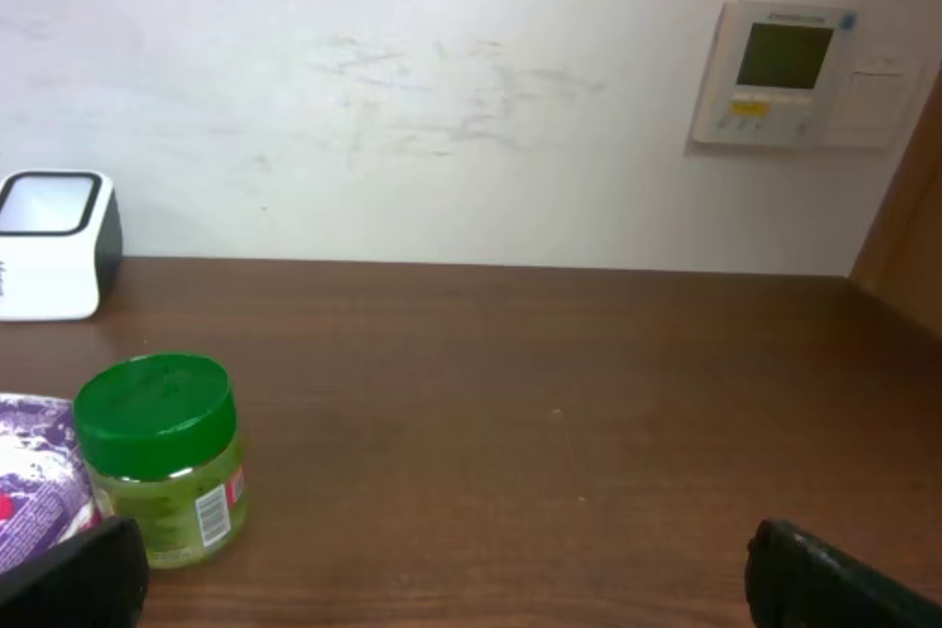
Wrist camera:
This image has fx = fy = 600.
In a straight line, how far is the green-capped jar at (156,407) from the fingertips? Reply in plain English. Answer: The green-capped jar at (156,407) lies roughly 20.6 centimeters from the fingertips.
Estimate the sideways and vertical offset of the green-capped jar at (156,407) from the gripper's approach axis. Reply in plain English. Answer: To line the gripper up with the green-capped jar at (156,407) in its own frame, it should move 12.4 centimeters left and 6.7 centimeters down.
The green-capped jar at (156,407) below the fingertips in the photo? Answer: No.
